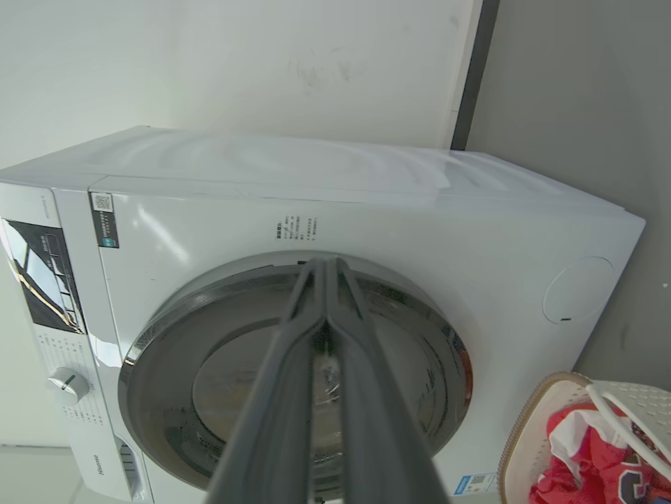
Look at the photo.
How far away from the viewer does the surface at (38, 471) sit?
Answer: 113.4 centimetres
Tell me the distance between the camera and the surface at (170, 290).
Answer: 41.6 centimetres
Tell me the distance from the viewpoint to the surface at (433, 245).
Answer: 43.2 centimetres
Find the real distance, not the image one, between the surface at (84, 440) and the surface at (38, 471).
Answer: 99.3 centimetres
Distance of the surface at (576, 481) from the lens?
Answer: 48.5 centimetres
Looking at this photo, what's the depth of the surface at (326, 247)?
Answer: 41.3 centimetres
